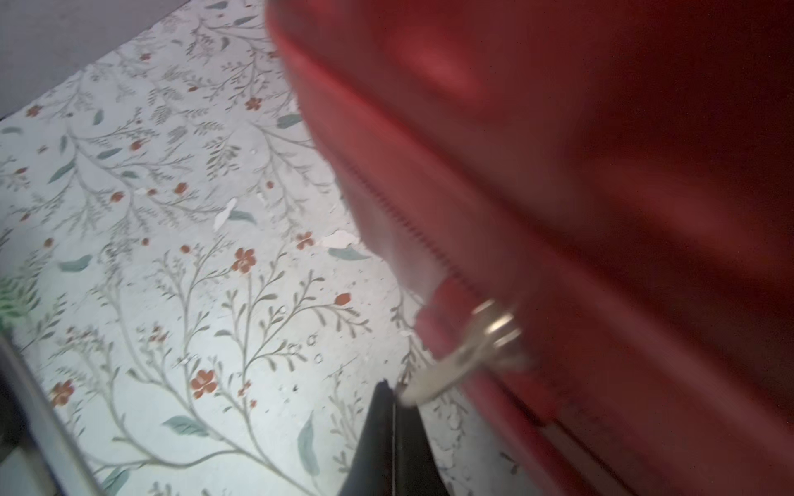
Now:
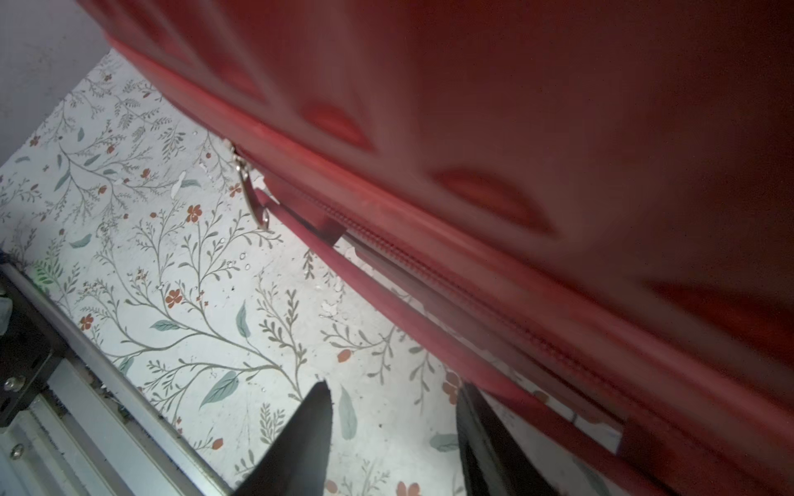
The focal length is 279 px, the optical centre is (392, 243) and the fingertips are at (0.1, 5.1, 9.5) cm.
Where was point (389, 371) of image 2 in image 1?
out of view
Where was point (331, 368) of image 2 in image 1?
out of view
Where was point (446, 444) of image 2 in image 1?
out of view
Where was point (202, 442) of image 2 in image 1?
out of view
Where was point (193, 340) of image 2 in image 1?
[229, 462]
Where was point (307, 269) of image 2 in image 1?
[406, 382]
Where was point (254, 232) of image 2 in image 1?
[330, 307]
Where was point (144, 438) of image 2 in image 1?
out of view
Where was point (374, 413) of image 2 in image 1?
out of view
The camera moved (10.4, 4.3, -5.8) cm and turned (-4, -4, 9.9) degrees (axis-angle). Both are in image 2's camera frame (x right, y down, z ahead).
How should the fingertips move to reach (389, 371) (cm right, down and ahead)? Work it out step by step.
Same point in image 1: out of view, so can't triangulate
Estimated depth ≈ 18.9 cm
Right of the camera ≈ -0.2 cm
Down from the camera ≈ 8.2 cm
From the fingertips = (right, down, depth) - fingertips = (-0.2, 8.2, 18.9) - (0.1, 5.1, 9.5) = (-0.3, 3.1, 9.4) cm
Between the fingers? no
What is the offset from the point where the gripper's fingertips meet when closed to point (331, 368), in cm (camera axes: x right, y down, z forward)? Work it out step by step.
Same point in image 1: out of view, so can't triangulate
Estimated depth ≈ 19.8 cm
Right of the camera ≈ -4.4 cm
Down from the camera ≈ 8.3 cm
From the fingertips = (right, down, depth) - fingertips = (-4.4, 8.3, 19.8) - (0.1, 5.1, 9.5) = (-4.5, 3.2, 10.3) cm
Between the fingers? no
